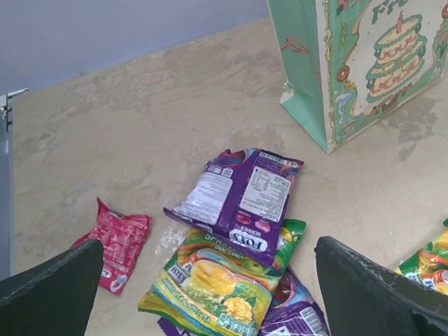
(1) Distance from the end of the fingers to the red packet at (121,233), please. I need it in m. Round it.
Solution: about 0.34 m
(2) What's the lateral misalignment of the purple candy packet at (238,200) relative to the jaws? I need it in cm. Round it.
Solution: right by 2 cm
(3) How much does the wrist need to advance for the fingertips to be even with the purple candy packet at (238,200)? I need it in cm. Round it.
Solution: about 19 cm
